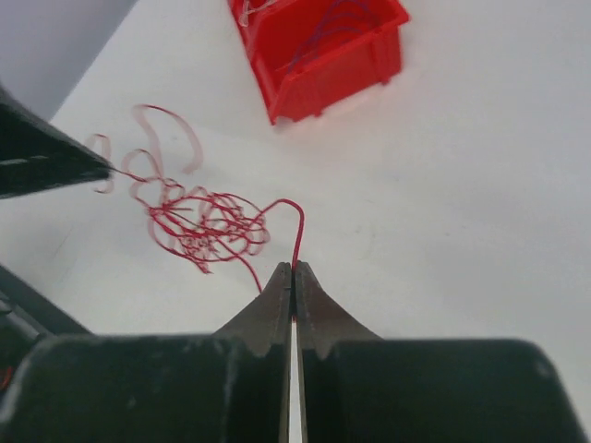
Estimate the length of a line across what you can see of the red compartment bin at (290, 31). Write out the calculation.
Real size ≈ 18.8 cm
Opposite edges: (249, 61), (401, 61)
Size in pixels = 401 − 249 = 152 px
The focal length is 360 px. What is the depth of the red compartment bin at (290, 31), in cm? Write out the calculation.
Depth = focal length × real size ÷ size in pixels = 360 × 18.8 ÷ 152 = 44.5 cm
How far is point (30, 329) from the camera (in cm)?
45.1
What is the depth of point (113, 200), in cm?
50.0
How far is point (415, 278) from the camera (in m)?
0.338
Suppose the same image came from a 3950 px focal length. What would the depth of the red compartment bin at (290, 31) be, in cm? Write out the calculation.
Depth = focal length × real size ÷ size in pixels = 3950 × 18.8 ÷ 152 = 488.6 cm
